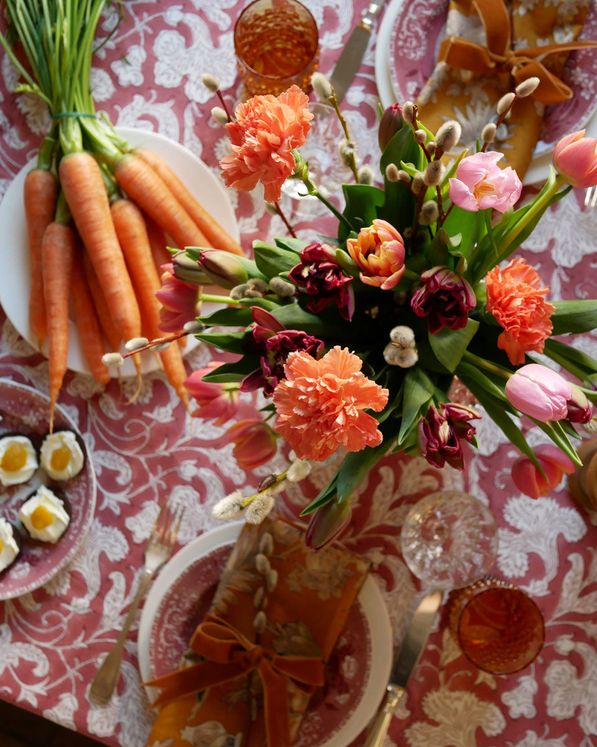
nearer the camera? the orange carnation seen at (x=265, y=141) or the deviled egg seen at (x=44, y=515)
Answer: The orange carnation
Okay, and how long is the orange carnation seen at (x=265, y=141), in millimeters?
Answer: 72 millimeters
In the real world, how wide is the clear crystal glass seen at (x=449, y=539), in millimeters?
Answer: 88 millimeters
Looking at the picture, what's the actual width of the deviled egg seen at (x=44, y=515), in millimeters?
Answer: 52 millimeters
